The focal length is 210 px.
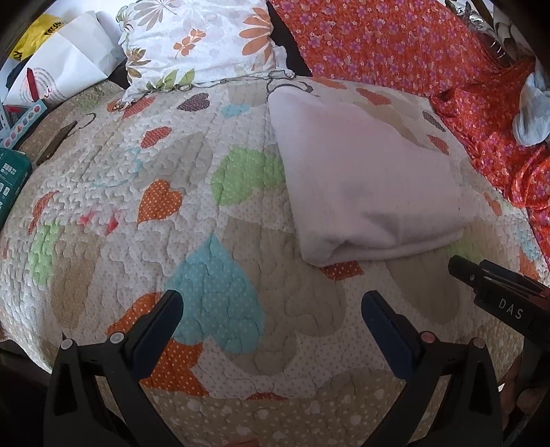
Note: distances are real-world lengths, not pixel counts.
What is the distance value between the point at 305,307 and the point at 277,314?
2.1 centimetres

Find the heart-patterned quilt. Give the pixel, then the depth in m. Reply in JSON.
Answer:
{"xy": [220, 275], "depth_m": 0.161}

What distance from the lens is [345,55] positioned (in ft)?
1.324

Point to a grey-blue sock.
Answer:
(532,113)

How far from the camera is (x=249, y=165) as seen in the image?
9.16 inches

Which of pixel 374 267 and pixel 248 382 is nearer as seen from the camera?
pixel 248 382

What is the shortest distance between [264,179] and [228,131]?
4.71 inches

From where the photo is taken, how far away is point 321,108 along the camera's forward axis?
23.9 cm

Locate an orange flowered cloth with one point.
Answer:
(412, 51)

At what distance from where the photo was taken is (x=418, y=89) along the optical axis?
0.431 metres

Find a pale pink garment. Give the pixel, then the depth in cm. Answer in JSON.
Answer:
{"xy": [364, 179], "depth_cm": 16.2}

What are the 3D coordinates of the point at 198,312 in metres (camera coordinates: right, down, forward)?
(-0.056, 0.062, 0.144)

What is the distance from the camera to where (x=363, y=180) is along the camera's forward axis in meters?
0.161

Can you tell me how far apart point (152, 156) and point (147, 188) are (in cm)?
7.3

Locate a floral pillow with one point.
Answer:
(203, 41)

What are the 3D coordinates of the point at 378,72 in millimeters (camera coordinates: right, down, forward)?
(307, -454, 426)

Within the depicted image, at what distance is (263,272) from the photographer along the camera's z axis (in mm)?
164

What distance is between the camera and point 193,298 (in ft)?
0.490

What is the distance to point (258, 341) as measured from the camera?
13.5 cm

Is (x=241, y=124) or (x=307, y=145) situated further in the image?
(x=241, y=124)

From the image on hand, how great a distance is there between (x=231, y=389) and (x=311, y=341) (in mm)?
69
